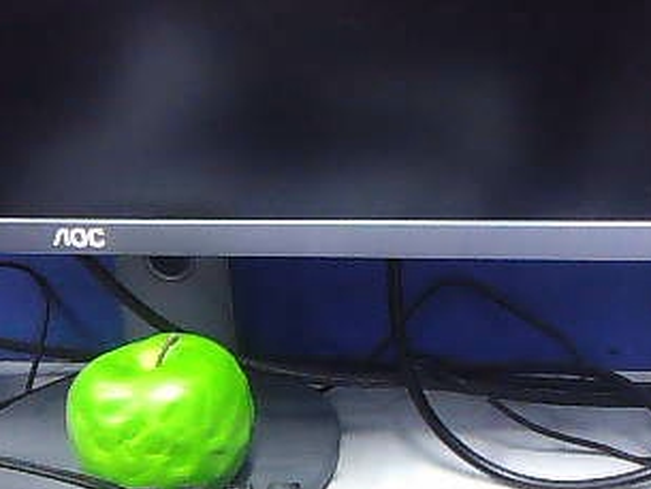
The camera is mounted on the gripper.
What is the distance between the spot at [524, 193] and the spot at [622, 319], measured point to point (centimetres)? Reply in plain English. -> A straight line from the spot at [524, 193] to the spot at [622, 319] would be 21.0 centimetres long.
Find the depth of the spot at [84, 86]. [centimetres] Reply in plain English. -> Along the camera's viewing axis, the spot at [84, 86] is 41.2 centimetres out.
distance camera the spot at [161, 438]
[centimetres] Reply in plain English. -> From where the picture was taken, the spot at [161, 438] is about 41.1 centimetres away.
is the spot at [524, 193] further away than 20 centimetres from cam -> Yes
